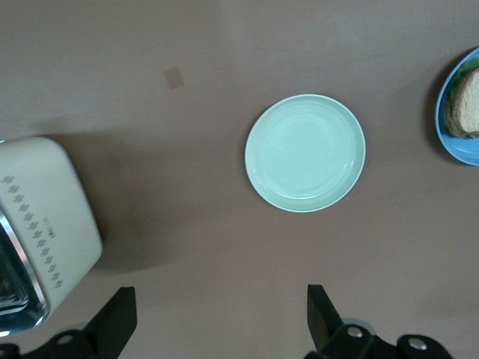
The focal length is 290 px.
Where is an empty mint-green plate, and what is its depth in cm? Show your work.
Location: (305, 152)
Endpoints: (245, 153), (365, 153)
Span in pixels = 365 - 245 = 120 px
Actual span ≈ 20.3 cm
Distance = focal length * actual span / span in pixels = 290 * 20.3 / 120 = 49.1 cm
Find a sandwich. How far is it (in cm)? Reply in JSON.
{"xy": [465, 105], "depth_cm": 42.6}
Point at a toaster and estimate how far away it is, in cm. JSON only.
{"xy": [45, 224], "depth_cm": 39.9}
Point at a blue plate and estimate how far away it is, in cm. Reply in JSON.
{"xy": [458, 146], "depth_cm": 49.2}
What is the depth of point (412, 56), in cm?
45.7
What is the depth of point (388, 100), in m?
0.48
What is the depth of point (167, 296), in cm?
59.3
